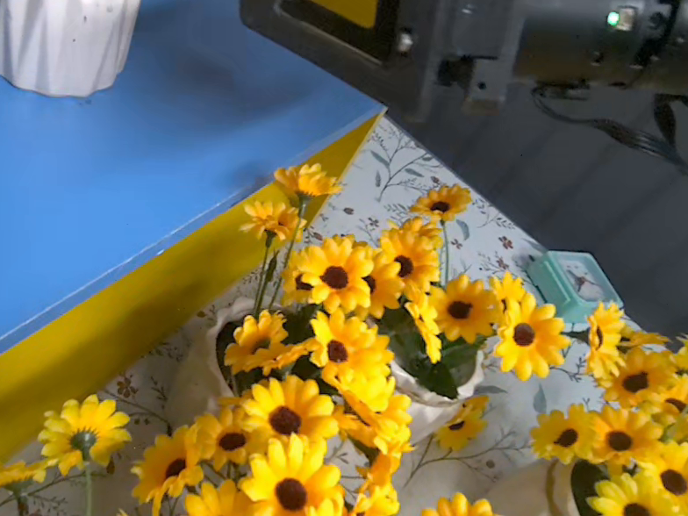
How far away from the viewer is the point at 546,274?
66.1 centimetres

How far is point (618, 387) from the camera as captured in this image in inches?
14.89

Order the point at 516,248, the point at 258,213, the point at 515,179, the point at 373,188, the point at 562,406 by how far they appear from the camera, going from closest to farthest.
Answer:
the point at 258,213, the point at 562,406, the point at 373,188, the point at 516,248, the point at 515,179

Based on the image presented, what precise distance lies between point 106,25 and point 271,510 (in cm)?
22.5

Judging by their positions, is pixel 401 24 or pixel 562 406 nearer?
pixel 401 24

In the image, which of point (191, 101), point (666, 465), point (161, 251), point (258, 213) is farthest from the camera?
point (666, 465)

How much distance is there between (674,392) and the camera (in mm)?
397

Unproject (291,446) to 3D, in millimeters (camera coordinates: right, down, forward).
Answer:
(-21, 65, 224)

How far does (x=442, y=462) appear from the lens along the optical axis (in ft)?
1.55

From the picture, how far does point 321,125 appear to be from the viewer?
0.40 meters

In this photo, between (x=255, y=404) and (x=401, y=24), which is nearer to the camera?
(x=401, y=24)

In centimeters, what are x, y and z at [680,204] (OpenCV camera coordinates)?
(31.7, -5.2, 70.9)

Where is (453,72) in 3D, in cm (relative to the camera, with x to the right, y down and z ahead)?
(3.6, -6.3, 22.9)

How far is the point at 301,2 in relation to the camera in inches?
8.94

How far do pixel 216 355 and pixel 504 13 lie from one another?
21.0cm

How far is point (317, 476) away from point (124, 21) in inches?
8.86

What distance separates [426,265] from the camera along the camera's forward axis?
354 mm

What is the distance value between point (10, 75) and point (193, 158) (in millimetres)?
109

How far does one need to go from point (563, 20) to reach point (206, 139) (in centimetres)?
18.3

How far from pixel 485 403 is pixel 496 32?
1.053 ft

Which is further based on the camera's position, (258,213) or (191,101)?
(191,101)

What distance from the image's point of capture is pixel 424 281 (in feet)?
1.14

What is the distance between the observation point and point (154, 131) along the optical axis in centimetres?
31.9
